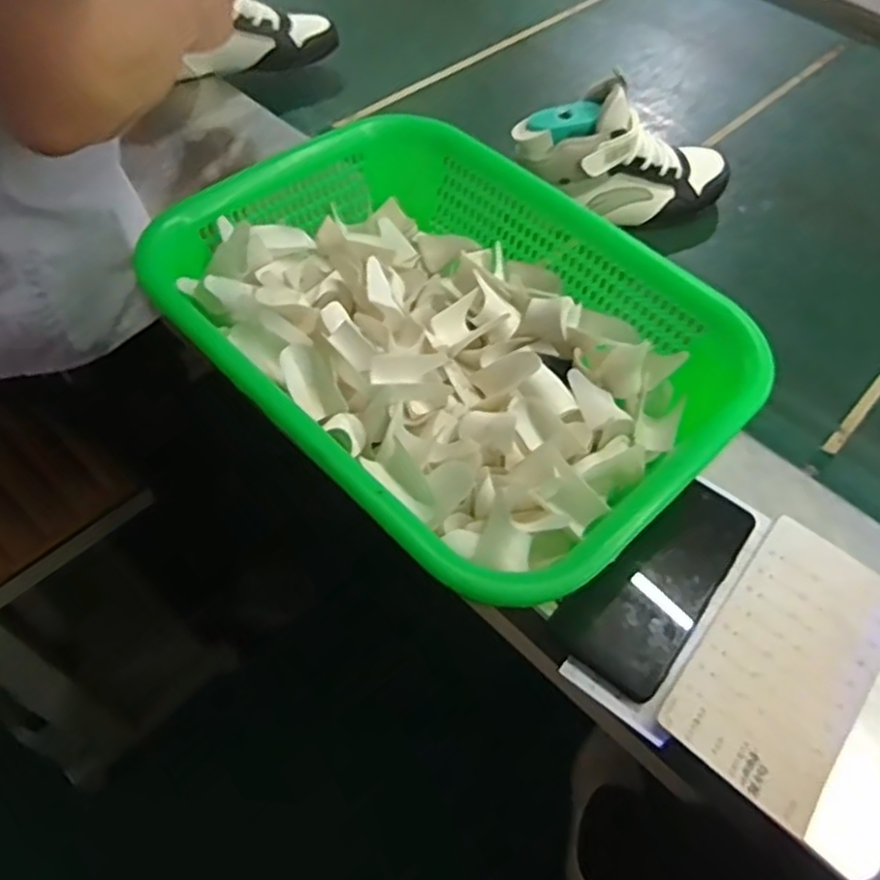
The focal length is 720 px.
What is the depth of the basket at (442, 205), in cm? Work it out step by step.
Endpoints: (231, 175), (620, 556)
Real size ≈ 39.4 cm
Size in the image = √((620 − 231)² + (556 − 175)²) = 545 px
Distance from the camera = focal length × real size ÷ size in the image = 720 × 39.4 ÷ 545 = 52.1 cm
